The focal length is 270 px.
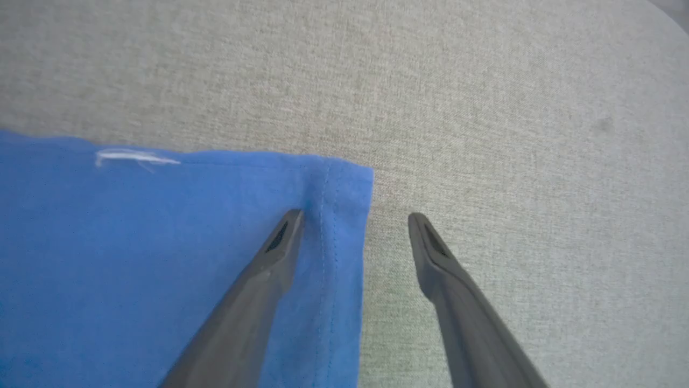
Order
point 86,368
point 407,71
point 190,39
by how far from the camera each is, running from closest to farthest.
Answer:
point 86,368 < point 190,39 < point 407,71

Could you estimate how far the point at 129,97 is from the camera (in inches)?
3.89

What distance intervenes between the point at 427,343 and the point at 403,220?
5.3 cm

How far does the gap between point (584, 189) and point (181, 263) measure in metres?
0.200

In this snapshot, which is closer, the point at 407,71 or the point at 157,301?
the point at 157,301

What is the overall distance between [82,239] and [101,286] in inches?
0.69

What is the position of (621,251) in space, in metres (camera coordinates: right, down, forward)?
(0.160, 0.034, 0.148)

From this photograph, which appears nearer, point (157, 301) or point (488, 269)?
point (157, 301)

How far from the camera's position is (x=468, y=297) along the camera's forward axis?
0.068m

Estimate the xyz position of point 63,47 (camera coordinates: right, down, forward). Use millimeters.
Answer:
(-109, -56, 96)

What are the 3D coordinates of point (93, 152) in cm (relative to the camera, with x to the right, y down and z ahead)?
(-9.0, -1.4, 9.2)

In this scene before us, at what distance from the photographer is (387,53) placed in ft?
0.413

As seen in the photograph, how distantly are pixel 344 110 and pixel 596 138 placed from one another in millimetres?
152

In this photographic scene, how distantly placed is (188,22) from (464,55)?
130 mm

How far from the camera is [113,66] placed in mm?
99

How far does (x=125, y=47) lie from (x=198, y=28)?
2.9cm

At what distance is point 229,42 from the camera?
11.0 centimetres

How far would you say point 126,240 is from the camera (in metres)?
0.091

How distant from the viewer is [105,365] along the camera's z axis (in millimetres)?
84

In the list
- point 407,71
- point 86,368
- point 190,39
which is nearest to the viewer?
point 86,368

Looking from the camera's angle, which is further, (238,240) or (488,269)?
(488,269)

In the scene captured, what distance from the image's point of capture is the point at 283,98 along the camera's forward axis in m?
0.112

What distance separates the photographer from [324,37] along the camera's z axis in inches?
4.72
